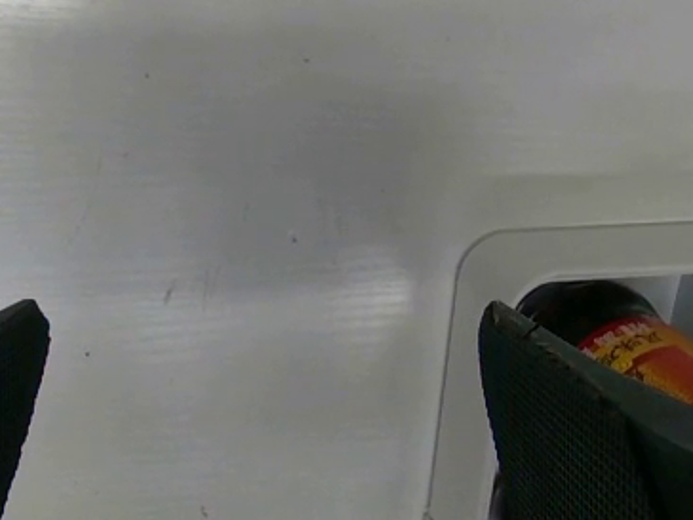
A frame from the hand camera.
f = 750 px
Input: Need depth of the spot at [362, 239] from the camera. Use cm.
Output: 28.5cm.
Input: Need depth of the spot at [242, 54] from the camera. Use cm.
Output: 24.6cm.
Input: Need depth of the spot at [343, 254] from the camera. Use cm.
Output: 28.5cm.
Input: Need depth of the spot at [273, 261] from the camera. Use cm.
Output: 27.8cm.
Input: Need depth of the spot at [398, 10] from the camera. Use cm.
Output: 25.6cm.
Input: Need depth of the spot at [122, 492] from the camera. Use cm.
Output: 29.7cm.
